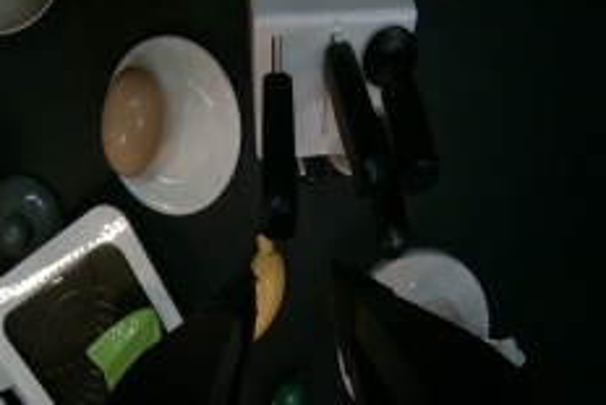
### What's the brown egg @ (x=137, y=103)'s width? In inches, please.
1.5in.

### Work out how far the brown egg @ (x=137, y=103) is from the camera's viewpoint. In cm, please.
26.8cm.

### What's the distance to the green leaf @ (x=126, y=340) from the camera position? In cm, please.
29.8cm.

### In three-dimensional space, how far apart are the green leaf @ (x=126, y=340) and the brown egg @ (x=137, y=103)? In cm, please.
12.7cm.

